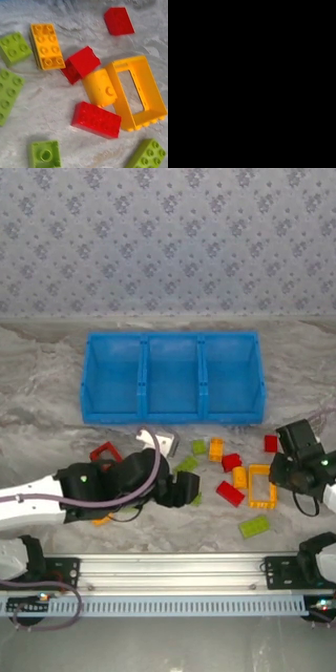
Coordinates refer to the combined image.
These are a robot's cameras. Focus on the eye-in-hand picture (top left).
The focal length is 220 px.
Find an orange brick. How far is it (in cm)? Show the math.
Pixel: (46, 45)
Edge pixels: (40, 23), (52, 69)
Size in the image = √((52 - 40)² + (69 - 23)²) = 48 px
Real size ≈ 6.1 cm
Depth = focal length · real size / size in the image = 220 · 6.1 / 48 = 28.0 cm
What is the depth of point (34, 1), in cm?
31.4
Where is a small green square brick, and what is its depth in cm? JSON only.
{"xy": [44, 156], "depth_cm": 25.1}
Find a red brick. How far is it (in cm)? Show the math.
Pixel: (96, 119)
Edge pixels: (74, 112), (119, 128)
Size in the image = √((119 - 74)² + (128 - 112)²) = 48 px
Real size ≈ 6.5 cm
Depth = focal length · real size / size in the image = 220 · 6.5 / 48 = 29.8 cm
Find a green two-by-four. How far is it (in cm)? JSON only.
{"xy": [1, 96], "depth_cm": 25.2}
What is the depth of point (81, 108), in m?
0.280
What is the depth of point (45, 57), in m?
0.276
